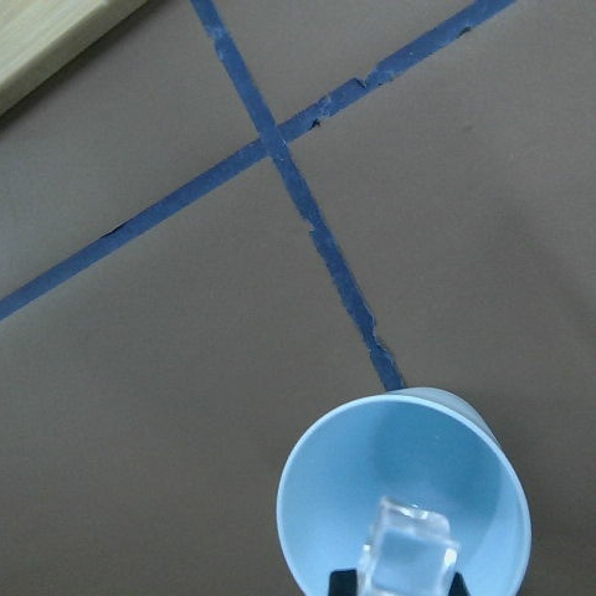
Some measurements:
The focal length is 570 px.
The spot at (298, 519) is 73 mm above the table.
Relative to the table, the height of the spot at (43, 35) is 15 mm.
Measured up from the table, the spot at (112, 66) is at 0 mm.
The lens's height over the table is 254 mm.
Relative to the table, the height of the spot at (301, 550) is 75 mm.
